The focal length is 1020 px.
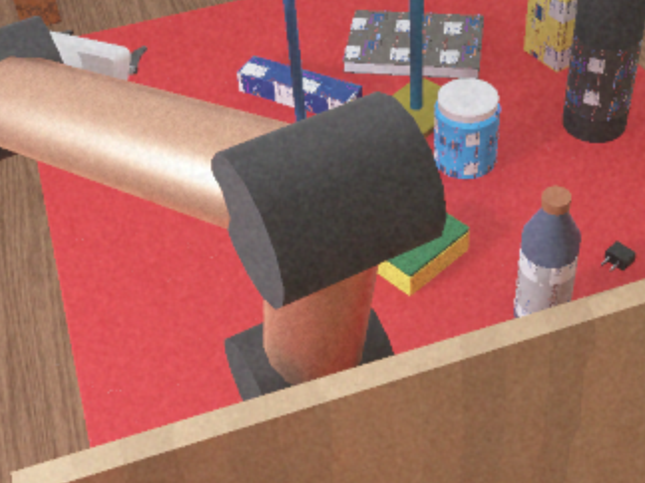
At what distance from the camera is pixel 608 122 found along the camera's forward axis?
53.45 inches

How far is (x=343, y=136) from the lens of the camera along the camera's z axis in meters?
0.643

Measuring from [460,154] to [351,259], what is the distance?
27.47 inches

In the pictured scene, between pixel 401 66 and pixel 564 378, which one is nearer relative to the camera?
pixel 564 378

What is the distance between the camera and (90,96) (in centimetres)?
78.3

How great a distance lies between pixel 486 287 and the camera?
1.221 meters

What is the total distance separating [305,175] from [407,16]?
1018 millimetres

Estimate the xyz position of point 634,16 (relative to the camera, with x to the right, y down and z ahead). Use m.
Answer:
(0.383, -0.277, 1.240)

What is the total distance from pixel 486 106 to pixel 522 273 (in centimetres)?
26.0

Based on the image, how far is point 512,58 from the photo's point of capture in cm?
152.7

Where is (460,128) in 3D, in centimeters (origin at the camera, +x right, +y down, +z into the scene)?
(17.5, -14.4, 128.2)

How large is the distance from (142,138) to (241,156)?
127 millimetres

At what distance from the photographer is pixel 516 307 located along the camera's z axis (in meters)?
1.168

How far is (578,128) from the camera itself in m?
1.380

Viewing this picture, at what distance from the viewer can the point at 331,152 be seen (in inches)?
24.98

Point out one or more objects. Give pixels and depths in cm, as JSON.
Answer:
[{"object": "bottle", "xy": [608, 36], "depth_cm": 125.9}, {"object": "book", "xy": [389, 44], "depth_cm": 153.7}, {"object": "jar", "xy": [466, 128], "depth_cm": 128.1}]
